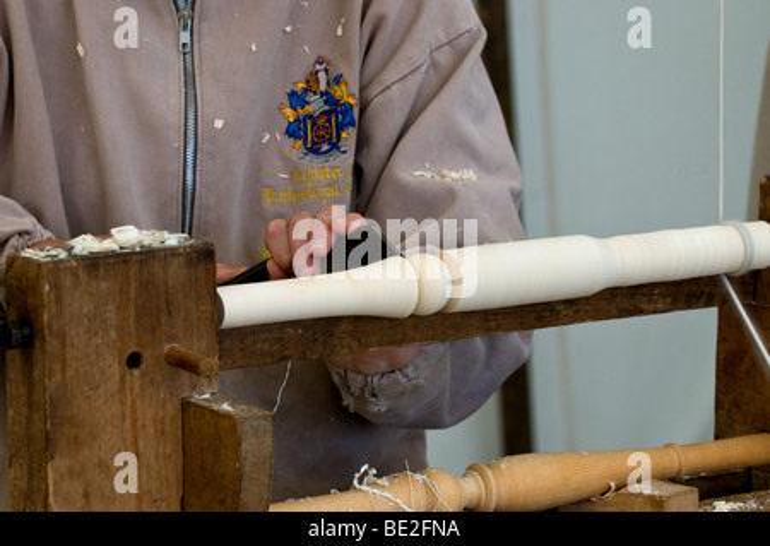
Which is nearer to us in this shot, the cuff of sleeve @ 387,384 or the freshly turned white wood @ 324,296?
A: the freshly turned white wood
B: the cuff of sleeve
A

how far is pixel 296,177 from the cuff of sleeve @ 387,384 in real life
A: 0.15 m
B: 0.10 m
C: 0.24 m
C

how far is it the embroidered crest badge @ 320,113 to the freshly turned white wood @ 324,296
A: 0.40 m
B: 0.20 m
A

How far back from the lens is the embroidered crest badge @ 320,113?
A: 4.22 m
B: 1.61 m
C: 1.00 m
D: 2.61 m
B

